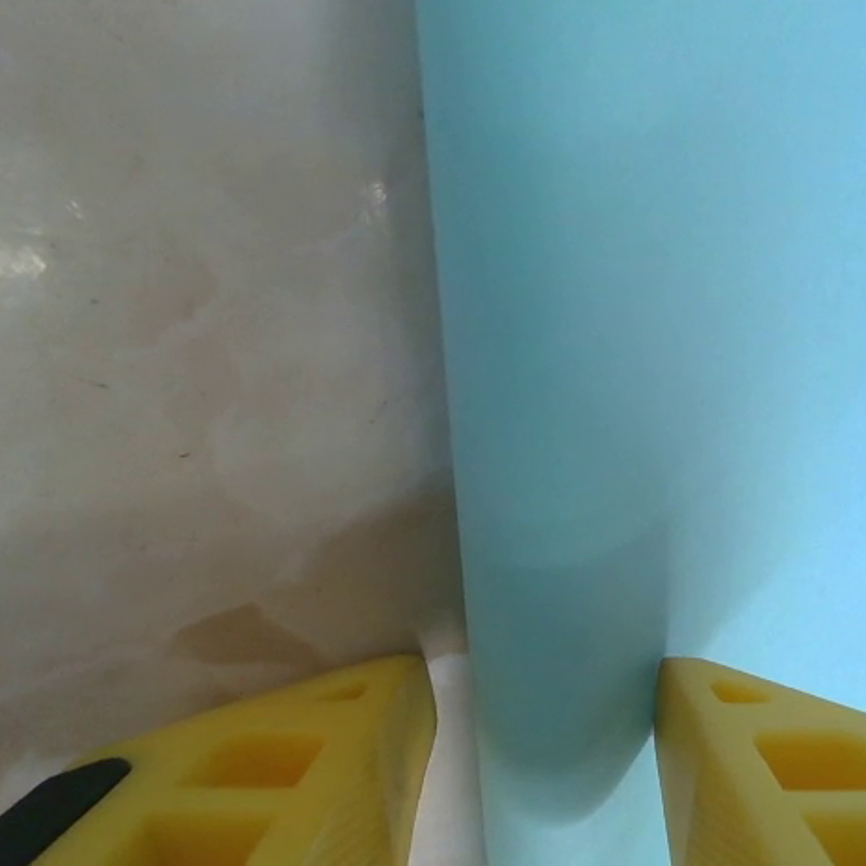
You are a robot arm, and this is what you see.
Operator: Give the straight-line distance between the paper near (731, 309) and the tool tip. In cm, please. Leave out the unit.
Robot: 5.4
